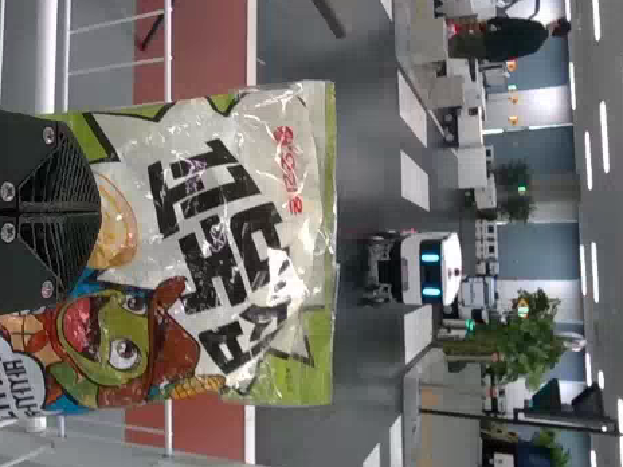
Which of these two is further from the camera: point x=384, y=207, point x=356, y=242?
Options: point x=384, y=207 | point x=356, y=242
point x=384, y=207
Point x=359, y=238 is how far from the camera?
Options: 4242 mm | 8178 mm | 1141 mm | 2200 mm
4242 mm
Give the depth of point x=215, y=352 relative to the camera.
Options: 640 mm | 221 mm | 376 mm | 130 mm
221 mm
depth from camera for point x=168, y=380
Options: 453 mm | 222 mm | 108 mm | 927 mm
222 mm
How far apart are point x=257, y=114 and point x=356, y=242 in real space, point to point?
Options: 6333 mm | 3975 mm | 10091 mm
3975 mm
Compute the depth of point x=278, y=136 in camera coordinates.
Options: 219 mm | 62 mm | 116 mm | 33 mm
219 mm
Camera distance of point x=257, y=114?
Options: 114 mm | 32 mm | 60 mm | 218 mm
218 mm
